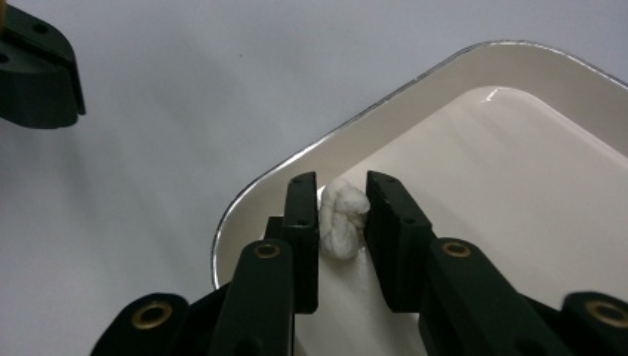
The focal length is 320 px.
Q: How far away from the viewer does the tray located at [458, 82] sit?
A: Approx. 13.2 cm.
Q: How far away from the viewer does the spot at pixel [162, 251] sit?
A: Approx. 12.3 cm.
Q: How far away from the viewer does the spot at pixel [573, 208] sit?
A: Approx. 10.8 cm.
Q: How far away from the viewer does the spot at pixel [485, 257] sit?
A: Approx. 6.4 cm.
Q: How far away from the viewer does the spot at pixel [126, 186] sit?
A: Approx. 14.0 cm.
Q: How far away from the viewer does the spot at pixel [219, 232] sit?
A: Approx. 10.0 cm.
